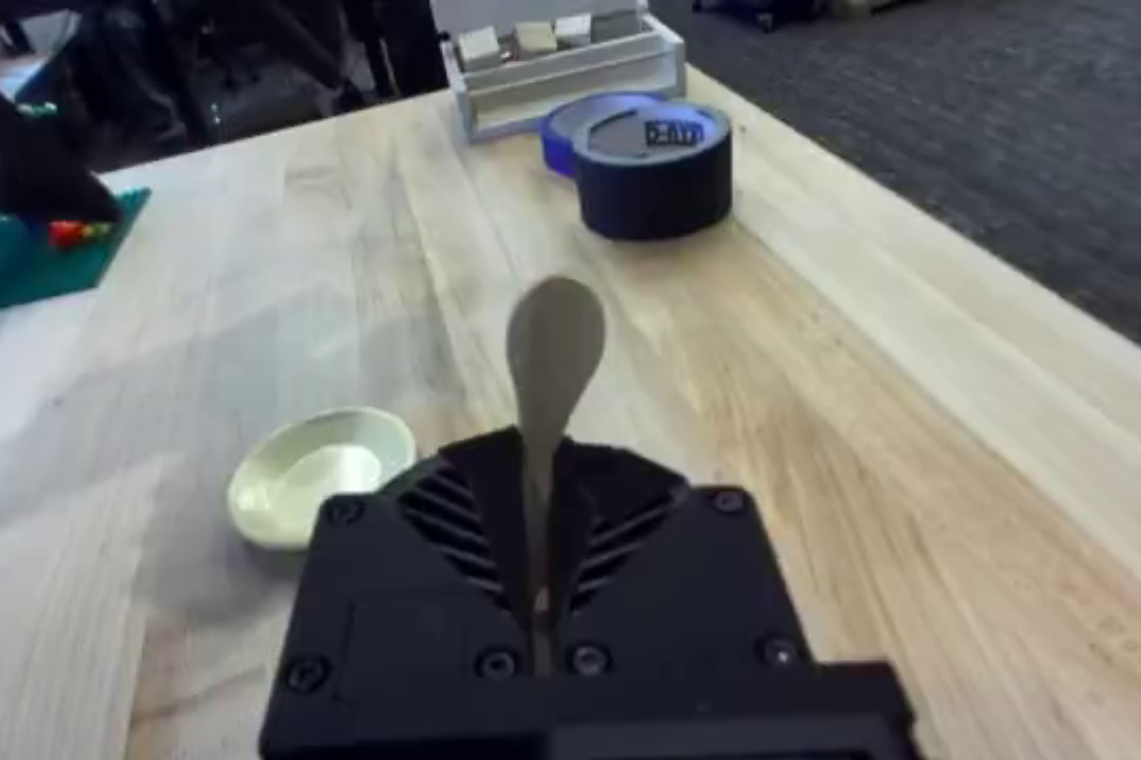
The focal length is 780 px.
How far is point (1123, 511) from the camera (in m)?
0.256
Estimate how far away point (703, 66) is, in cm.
320.0
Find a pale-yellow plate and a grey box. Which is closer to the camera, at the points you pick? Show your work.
Pale-yellow plate: pixel (316, 471), depth ≈ 33.3 cm
Grey box: pixel (559, 62), depth ≈ 61.7 cm
Depths: 33.3 < 61.7
Closer: pale-yellow plate
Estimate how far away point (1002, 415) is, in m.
0.298
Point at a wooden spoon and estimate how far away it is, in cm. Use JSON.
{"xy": [551, 377], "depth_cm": 17.4}
